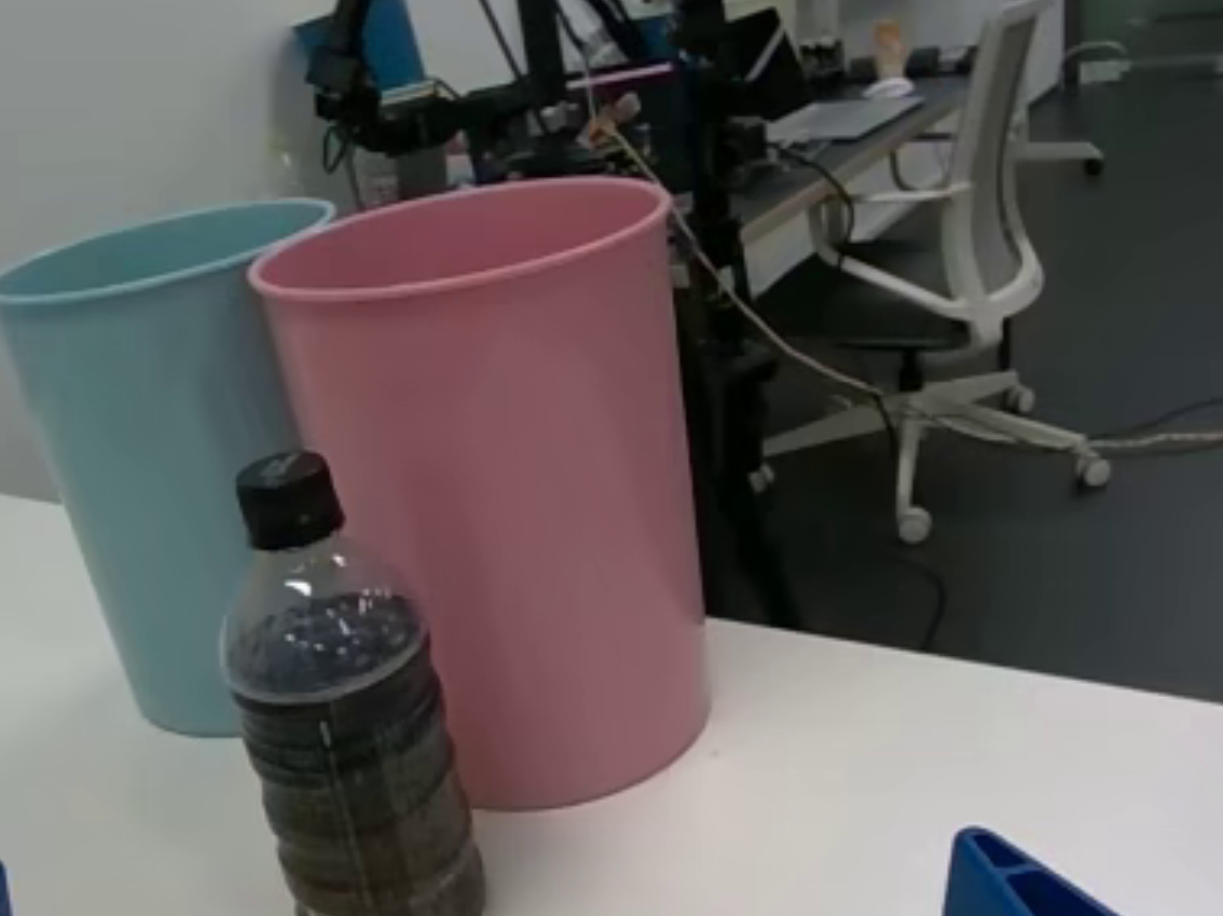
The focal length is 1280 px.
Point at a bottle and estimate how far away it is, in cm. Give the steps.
Location: (338, 694)
Edge pixels: (248, 743), (438, 691)
Apparent size = √((438 - 248)² + (743 - 691)²) = 197 px
Actual size ≈ 6.4 cm
Depth = focal length × actual size / apparent size = 1280 × 6.4 / 197 = 41.6 cm
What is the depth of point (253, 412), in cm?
54.5
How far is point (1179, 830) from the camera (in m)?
0.442
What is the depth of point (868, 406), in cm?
288.0
